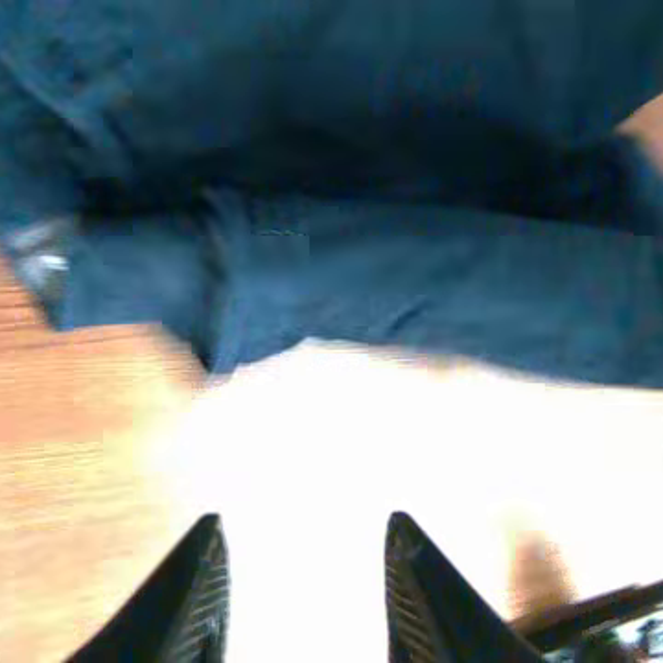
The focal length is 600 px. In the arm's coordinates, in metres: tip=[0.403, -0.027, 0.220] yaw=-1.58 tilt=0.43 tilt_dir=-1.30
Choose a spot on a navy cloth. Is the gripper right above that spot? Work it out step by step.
Navy cloth: pixel (459, 277)
Where the gripper would land: (126, 269)
Gap right in the image ≈ 0.146 m
Gap up in the image ≈ -0.005 m
Image right, in the arm's axes = (cos(yaw), sin(yaw)) = (cos(-1.58), sin(-1.58)) = (-0.009, -1.000)
Image up, in the arm's axes = (-sin(yaw), cos(yaw)) = (1.000, -0.009)
Move = gap right * image right + gap up * image up = 0.146 * (-0.009, -1.000) + (-0.005) * (1.000, -0.009) = (-0.006, -0.146) m
New position = tip + move = (0.403, -0.027) + (-0.006, -0.146) = (0.397, -0.173) m
Length of the move = sqrt((-0.006)^2 + (-0.146)^2) = 0.146 m
Lined up (within 0.02 m)? 0.146 >= 0.02, so no
